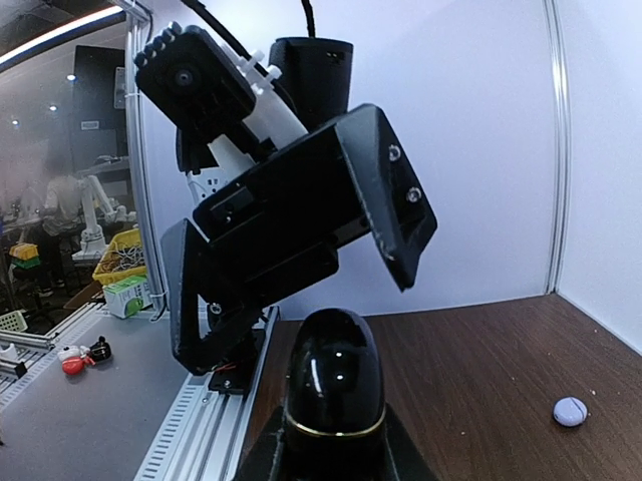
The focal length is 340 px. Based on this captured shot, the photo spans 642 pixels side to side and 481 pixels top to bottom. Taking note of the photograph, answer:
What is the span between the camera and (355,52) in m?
0.649

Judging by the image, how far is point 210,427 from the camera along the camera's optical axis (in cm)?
40.8

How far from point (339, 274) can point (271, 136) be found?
1.993 feet

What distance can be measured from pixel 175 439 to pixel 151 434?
39 mm

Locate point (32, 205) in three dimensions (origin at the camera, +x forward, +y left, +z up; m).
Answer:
(2.586, 3.018, 0.332)

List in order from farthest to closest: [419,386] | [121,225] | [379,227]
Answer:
[121,225], [419,386], [379,227]

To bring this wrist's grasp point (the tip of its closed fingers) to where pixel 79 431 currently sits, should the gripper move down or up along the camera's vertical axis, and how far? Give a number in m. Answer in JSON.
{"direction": "down", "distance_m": 0.235}

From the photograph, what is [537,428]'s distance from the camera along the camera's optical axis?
0.348m

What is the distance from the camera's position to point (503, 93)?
66.6cm

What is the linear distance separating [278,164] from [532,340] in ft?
2.046

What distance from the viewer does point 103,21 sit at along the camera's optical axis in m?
2.532

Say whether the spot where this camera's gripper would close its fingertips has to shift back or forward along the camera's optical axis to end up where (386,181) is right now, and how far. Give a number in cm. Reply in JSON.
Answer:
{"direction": "forward", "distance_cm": 2.4}

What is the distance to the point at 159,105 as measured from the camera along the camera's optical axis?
0.421 ft

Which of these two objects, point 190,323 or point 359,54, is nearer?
point 190,323

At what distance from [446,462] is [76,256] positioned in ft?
4.672

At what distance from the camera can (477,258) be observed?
0.761 meters

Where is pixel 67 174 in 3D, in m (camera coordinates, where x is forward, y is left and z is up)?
(2.733, 2.625, 0.644)

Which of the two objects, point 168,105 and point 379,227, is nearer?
point 379,227

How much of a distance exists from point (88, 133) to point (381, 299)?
897 millimetres

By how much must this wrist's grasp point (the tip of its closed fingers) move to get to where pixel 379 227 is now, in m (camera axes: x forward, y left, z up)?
(0.009, -0.014, 0.058)

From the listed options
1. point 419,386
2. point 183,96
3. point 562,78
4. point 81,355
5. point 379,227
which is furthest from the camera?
point 562,78

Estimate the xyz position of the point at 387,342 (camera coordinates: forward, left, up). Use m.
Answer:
(0.617, -0.117, -0.197)

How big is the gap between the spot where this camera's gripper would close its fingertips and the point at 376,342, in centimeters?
55.4

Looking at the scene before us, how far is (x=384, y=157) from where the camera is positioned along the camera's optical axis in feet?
0.409

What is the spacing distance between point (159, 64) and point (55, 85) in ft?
14.109

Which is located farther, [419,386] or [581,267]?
[581,267]

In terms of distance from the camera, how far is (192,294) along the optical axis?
130 millimetres
